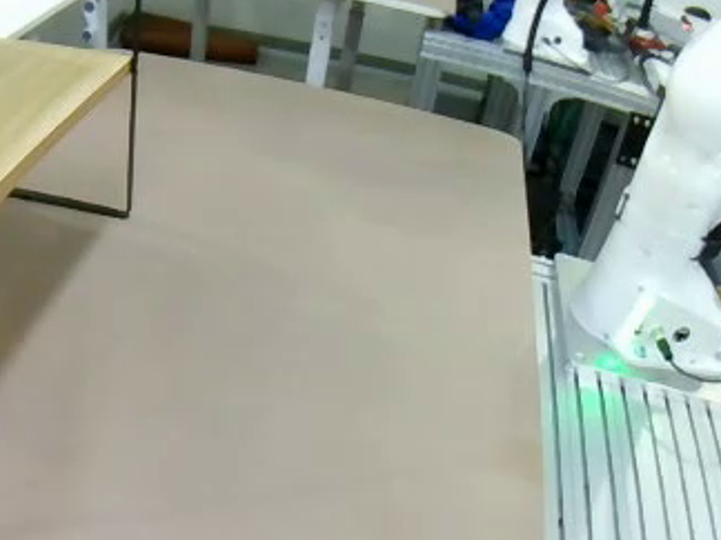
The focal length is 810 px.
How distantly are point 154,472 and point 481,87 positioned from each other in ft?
10.093

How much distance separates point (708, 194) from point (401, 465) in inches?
20.76

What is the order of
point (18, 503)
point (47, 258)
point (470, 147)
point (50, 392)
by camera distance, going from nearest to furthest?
point (18, 503)
point (50, 392)
point (47, 258)
point (470, 147)

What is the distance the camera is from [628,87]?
6.509 ft

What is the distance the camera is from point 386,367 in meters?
0.642

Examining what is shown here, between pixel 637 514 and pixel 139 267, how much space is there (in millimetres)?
542

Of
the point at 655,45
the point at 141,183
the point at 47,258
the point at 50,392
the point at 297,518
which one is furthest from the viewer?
the point at 655,45

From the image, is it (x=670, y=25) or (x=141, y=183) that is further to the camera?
(x=670, y=25)

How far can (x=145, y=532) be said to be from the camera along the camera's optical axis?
465 millimetres

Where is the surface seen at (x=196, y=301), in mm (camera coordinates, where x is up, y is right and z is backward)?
(-25, -135, -660)

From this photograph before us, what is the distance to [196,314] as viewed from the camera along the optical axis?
645mm

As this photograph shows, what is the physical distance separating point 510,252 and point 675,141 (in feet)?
0.775

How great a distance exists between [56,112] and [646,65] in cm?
186.5

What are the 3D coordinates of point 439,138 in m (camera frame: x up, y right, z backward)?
(0.169, 0.103, -1.033)

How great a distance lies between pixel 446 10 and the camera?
6.498 ft

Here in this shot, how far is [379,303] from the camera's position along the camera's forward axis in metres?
0.712

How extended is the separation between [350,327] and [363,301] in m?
0.040

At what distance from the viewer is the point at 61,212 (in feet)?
2.400

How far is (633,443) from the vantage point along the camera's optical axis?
85.1cm

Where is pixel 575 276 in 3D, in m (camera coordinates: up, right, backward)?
(-0.004, 0.295, -1.087)

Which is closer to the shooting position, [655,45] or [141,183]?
[141,183]

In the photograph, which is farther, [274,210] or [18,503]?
[274,210]

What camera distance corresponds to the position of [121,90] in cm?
97.2
